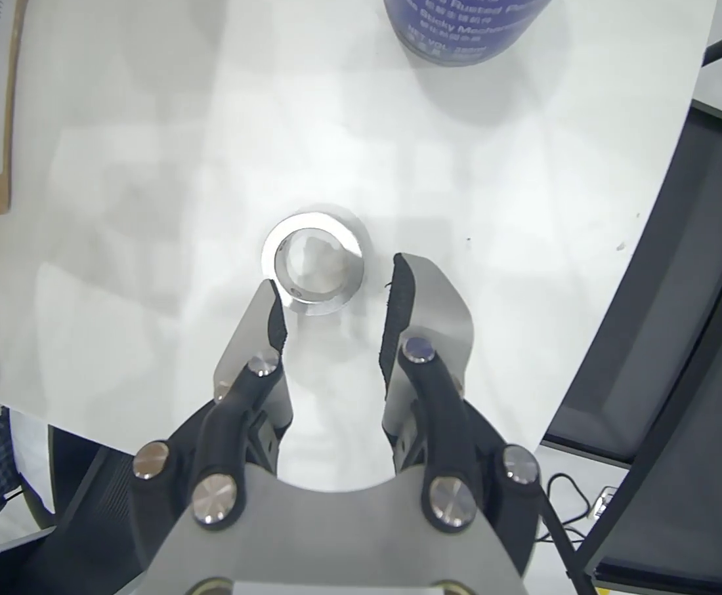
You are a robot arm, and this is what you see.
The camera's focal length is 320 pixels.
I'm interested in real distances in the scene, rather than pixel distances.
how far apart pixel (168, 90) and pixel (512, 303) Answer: Straight line: 19.6 cm.
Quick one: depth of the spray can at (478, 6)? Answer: That's 8.4 cm.
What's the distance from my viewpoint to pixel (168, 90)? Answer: It's roughly 13.8 cm from the lens.
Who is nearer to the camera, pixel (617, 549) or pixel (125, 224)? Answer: Pixel (125, 224) is closer.
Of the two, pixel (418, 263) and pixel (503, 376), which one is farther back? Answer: I'd go with pixel (503, 376).
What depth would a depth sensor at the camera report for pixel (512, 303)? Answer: Somewhere near 15.6 cm.
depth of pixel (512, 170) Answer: Around 13.7 cm.
